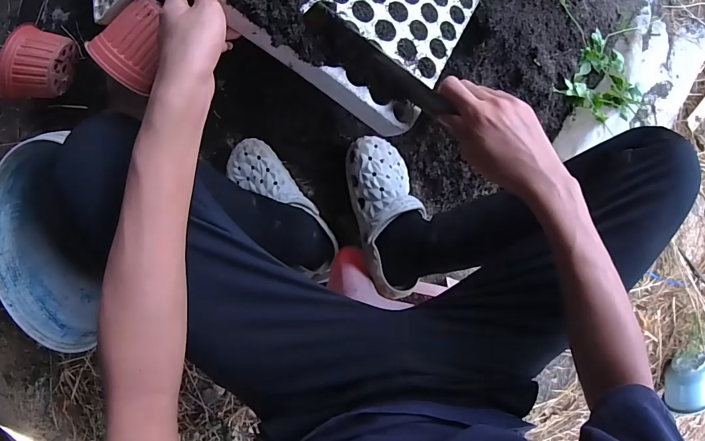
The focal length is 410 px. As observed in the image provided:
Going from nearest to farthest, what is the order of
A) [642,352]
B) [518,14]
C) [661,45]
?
[642,352] → [518,14] → [661,45]

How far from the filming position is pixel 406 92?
0.427 metres

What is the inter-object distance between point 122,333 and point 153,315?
0.100ft

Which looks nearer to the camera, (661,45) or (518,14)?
(518,14)

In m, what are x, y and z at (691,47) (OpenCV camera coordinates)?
(0.835, -0.476, 0.702)

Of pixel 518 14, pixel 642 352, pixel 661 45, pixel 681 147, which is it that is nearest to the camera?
pixel 642 352

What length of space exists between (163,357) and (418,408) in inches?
10.38

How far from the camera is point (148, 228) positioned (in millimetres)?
282

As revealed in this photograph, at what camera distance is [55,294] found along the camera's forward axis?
1.803 feet

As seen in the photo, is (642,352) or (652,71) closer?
(642,352)

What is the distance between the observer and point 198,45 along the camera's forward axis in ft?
0.919

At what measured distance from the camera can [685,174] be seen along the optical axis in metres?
0.366

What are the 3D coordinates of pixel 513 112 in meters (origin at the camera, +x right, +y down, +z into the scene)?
(0.157, -0.111, 0.375)

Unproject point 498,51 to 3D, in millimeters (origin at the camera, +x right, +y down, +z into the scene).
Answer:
(245, -300, 639)

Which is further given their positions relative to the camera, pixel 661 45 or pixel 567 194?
pixel 661 45

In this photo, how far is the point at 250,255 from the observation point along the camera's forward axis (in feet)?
1.322

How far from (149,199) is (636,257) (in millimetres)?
503

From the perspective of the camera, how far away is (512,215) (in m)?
0.523

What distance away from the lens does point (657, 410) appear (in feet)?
0.829

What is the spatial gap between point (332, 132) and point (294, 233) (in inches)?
8.65

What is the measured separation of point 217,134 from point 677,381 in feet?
4.468

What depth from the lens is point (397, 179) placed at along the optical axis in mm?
703

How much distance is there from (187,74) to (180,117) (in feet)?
0.108
